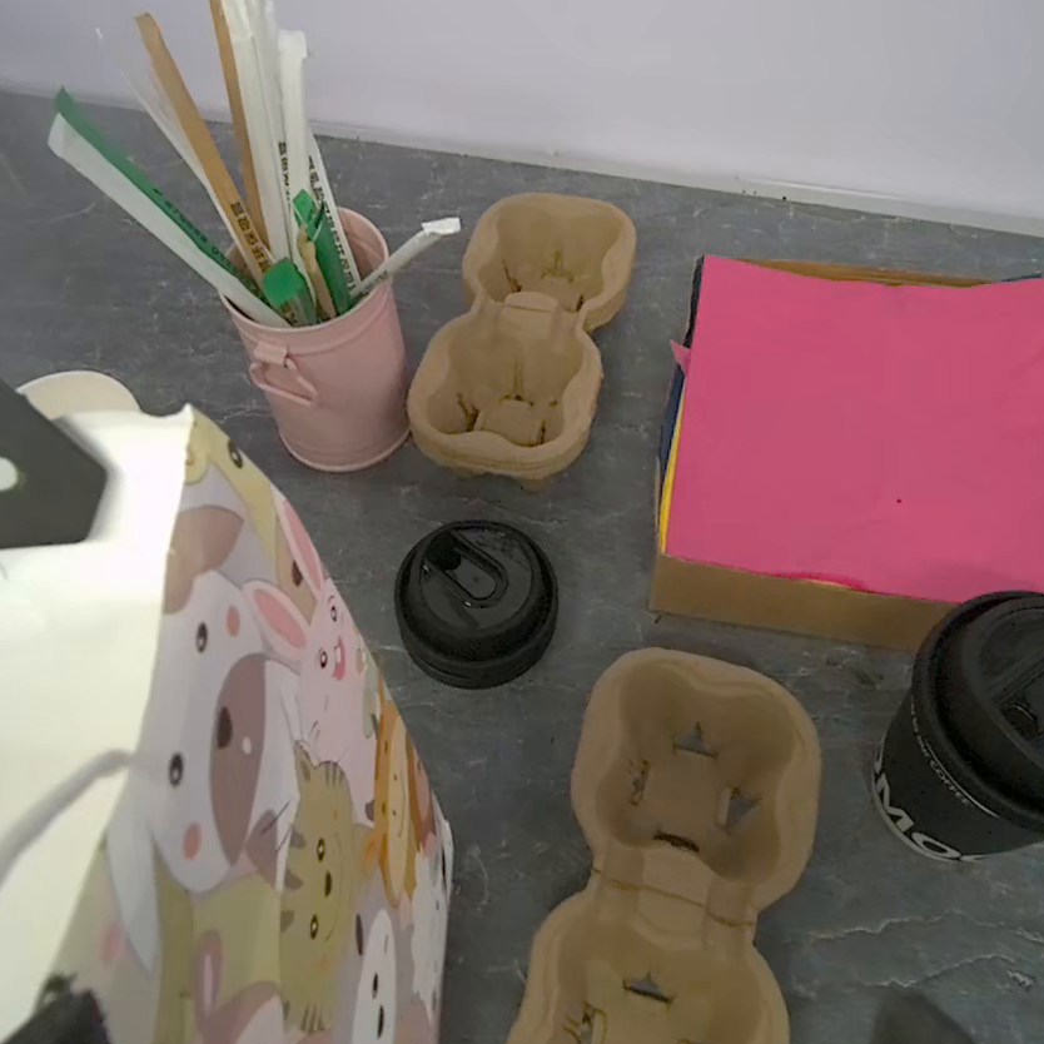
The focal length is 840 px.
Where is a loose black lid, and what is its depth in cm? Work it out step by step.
Pixel: (476, 601)
Edge pixels: (476, 520), (476, 690)
Apparent size = 690 - 520 = 170 px
Real size ≈ 9.0 cm
Distance from the camera = focal length · real size / apparent size = 840 · 9.0 / 170 = 44.5 cm
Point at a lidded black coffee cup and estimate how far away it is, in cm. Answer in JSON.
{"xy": [1027, 721], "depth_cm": 30.9}
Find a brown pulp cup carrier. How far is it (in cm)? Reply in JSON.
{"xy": [672, 918], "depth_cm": 35.6}
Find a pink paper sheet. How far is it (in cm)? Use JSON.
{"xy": [884, 437], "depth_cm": 46.0}
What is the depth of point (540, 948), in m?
0.355
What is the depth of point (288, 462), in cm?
54.8
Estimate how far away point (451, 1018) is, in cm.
38.4
